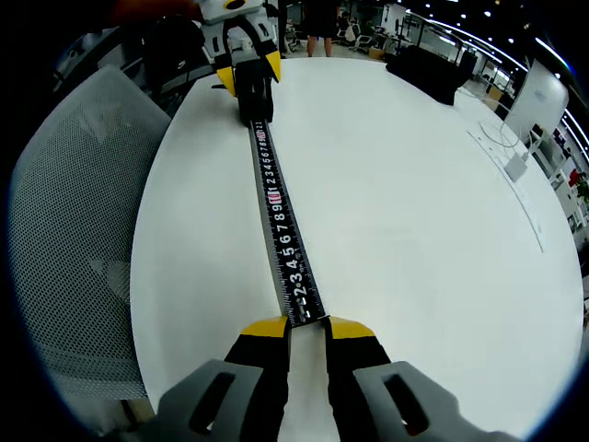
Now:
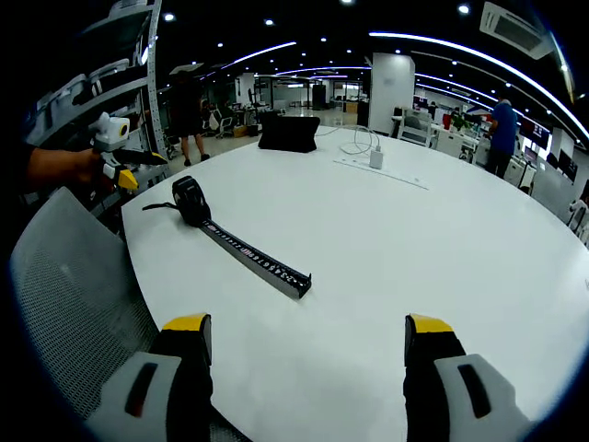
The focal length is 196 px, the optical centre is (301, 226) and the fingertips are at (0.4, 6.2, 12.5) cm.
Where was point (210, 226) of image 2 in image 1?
[259, 132]
